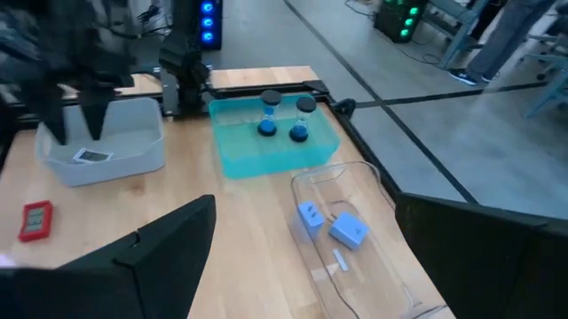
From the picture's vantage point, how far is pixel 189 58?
59.2cm

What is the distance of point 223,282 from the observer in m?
0.446

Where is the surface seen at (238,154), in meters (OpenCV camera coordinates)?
(-0.098, -0.005, 0.634)

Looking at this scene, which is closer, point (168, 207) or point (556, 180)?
point (168, 207)

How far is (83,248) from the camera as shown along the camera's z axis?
44.6cm

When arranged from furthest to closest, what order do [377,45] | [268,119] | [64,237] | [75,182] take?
[377,45] > [268,119] > [75,182] > [64,237]

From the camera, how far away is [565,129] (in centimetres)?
257.1

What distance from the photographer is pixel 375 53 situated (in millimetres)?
3077

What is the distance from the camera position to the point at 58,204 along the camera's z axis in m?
0.489

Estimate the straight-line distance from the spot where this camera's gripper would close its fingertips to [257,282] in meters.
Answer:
0.392

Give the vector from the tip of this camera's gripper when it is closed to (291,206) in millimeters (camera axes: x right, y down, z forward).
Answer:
(7, 79, 453)

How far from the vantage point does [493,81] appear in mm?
3056

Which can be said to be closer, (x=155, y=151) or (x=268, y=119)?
(x=155, y=151)

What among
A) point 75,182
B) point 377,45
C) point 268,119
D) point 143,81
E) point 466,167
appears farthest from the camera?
point 377,45

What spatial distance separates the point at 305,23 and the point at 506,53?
2017 mm

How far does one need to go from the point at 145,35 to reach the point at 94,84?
2248mm

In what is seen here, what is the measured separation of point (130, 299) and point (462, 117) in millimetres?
2911

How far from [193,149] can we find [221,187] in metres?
0.119

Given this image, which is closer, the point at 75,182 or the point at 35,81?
the point at 35,81

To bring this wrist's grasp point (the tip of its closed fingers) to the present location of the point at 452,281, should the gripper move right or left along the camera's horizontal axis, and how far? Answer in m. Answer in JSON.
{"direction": "right", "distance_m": 0.036}

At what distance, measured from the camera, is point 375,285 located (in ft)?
1.571

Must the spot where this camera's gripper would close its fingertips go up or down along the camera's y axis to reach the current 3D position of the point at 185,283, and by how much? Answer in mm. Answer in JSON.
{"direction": "down", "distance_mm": 17}

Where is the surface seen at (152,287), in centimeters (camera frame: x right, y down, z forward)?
(-3.0, 3.0, 6.5)

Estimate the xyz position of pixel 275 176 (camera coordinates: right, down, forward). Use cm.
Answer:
(-1.5, 4.2, 60.7)

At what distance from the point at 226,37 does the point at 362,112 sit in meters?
1.529

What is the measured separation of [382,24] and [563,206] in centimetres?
255.3

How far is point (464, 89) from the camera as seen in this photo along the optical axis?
2.813m
